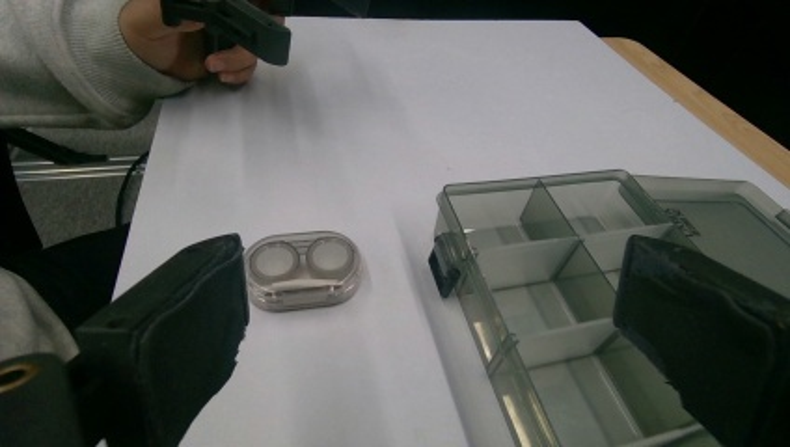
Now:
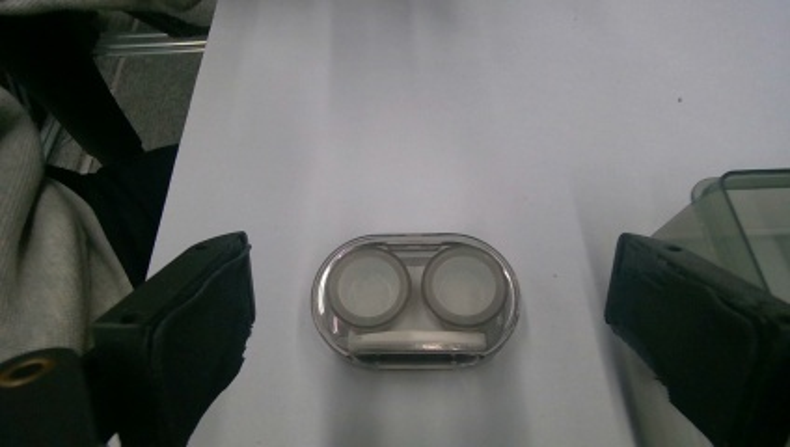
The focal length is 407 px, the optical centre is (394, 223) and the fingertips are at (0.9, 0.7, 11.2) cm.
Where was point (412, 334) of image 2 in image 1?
[302, 281]
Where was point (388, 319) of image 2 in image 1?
[287, 275]
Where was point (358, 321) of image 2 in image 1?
[269, 277]
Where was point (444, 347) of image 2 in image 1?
[320, 286]
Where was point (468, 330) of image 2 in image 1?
[334, 278]
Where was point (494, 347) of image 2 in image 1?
[349, 284]
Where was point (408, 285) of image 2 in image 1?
[298, 258]
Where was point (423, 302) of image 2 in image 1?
[307, 266]
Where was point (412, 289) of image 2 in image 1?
[300, 260]
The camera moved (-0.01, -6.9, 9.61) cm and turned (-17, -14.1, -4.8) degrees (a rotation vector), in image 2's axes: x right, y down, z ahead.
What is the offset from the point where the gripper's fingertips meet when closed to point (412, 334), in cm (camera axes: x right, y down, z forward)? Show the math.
Same point in image 1: (302, 281)
Lens distortion: small
Without the rotation = (302, 281) rotated by (17, 14.1, 4.8) degrees = (405, 155)
Disparity in y = 155 − 334 = -179 px
Pixels from centre = 155 − 223 = -68 px
Depth = (focal length × move down − pixels from centre × move ahead) ÷ disparity = (407 × (-6.9) − (-68) × 9.61) ÷ (-179) = (-2808.3 − (-653.48)) ÷ (-179) = -2154.82 ÷ (-179) = 12.0 cm
Right of the camera = (x − centre x) × depth ÷ focal length = (412 − 394) × 12.0 ÷ 407 = 0.5 cm
Down from the camera = (y − centre y) × depth ÷ focal length = (334 − 223) × 12.0 ÷ 407 = 3.3 cm
Offset = (right, down, depth) − fingertips = (0.5, 3.3, 12.0) − (0.9, 0.7, 11.2) = (-0.4, 2.6, 0.8) cm
Between the fingers? no
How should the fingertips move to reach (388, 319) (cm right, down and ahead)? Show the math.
Same point in image 1: (287, 275)
Lens distortion: small
Without the rotation = (287, 275) rotated by (17, 14.1, 4.8) degrees = (391, 148)
Disparity in y = 148 − 319 = -171 px
Pixels from centre = 148 − 223 = -75 px
Depth = (focal length × move down − pixels from centre × move ahead) ÷ disparity = (407 × (-6.9) − (-75) × 9.61) ÷ (-171) = (-2808.3 − (-720.75)) ÷ (-171) = -2087.55 ÷ (-171) = 12.2 cm
Right of the camera = (x − centre x) × depth ÷ focal length = (388 − 394) × 12.2 ÷ 407 = -0.2 cm
Down from the camera = (y − centre y) × depth ÷ focal length = (319 − 223) × 12.2 ÷ 407 = 2.9 cm
Offset = (right, down, depth) − fingertips = (-0.2, 2.9, 12.2) − (0.9, 0.7, 11.2) = (-1.1, 2.2, 1.0) cm
Between the fingers? no
